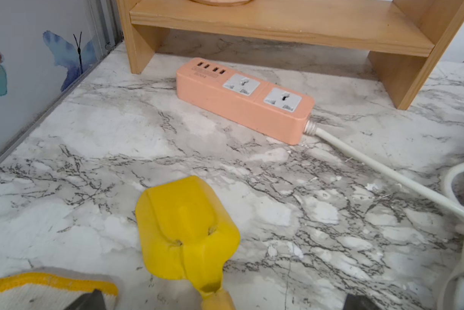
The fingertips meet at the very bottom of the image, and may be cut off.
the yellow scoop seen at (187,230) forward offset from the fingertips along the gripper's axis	7 cm
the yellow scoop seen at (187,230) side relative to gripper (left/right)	left
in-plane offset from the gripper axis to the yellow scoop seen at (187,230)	left 2 cm, then down 3 cm
